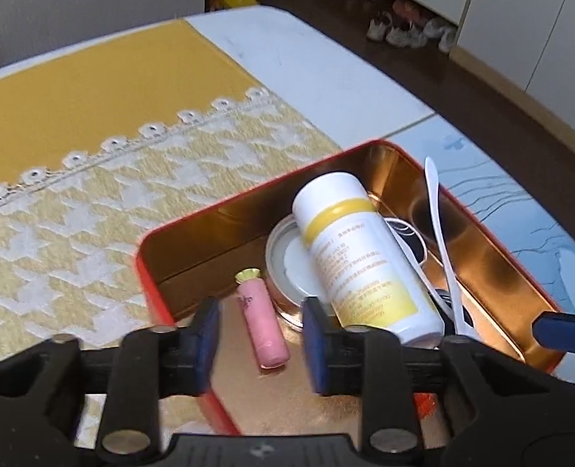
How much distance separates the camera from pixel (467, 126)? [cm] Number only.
165.4
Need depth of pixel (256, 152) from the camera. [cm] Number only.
36.3
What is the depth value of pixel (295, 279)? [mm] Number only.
260
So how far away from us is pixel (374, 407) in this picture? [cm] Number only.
7.2
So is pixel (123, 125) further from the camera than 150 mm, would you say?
Yes
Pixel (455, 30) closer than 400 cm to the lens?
Yes
